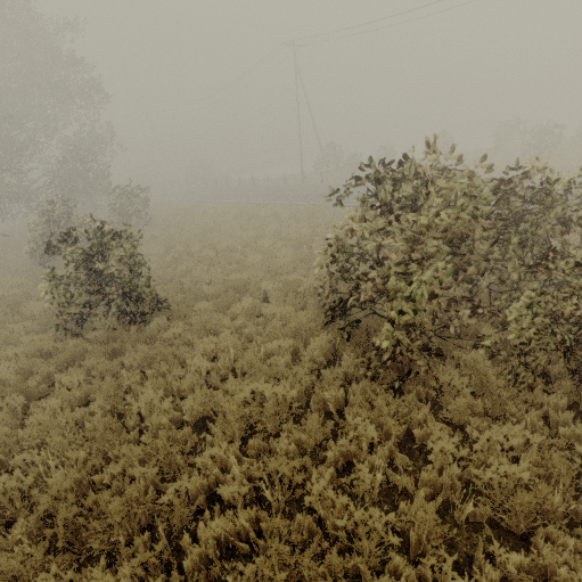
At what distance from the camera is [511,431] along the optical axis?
4641 millimetres

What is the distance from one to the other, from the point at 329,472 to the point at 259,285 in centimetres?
689

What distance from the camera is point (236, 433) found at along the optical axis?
17.4 feet

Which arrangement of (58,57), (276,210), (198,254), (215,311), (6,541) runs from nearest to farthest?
1. (6,541)
2. (215,311)
3. (198,254)
4. (276,210)
5. (58,57)

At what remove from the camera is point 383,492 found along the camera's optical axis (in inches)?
176

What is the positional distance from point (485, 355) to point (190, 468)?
197 inches

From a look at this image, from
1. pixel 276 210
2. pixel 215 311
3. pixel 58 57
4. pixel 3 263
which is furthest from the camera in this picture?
pixel 58 57

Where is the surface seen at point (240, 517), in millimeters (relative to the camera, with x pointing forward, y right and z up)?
(3926, -571, -2553)

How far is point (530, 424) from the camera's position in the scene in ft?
16.5

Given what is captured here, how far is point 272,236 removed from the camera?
54.6 feet

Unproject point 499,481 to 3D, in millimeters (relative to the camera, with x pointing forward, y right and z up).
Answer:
(4015, 2278, -2099)

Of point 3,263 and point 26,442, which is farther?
point 3,263

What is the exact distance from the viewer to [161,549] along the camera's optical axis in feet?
12.1

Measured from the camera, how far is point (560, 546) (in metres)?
3.55

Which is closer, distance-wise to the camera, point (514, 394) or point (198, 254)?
point (514, 394)

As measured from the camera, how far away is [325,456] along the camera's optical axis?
5.09 meters

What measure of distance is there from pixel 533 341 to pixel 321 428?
129 inches

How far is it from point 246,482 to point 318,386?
7.26 ft

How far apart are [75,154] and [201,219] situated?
11.5 metres

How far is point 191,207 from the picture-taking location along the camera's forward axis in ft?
90.9

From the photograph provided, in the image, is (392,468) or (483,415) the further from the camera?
(483,415)

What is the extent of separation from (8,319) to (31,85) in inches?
893
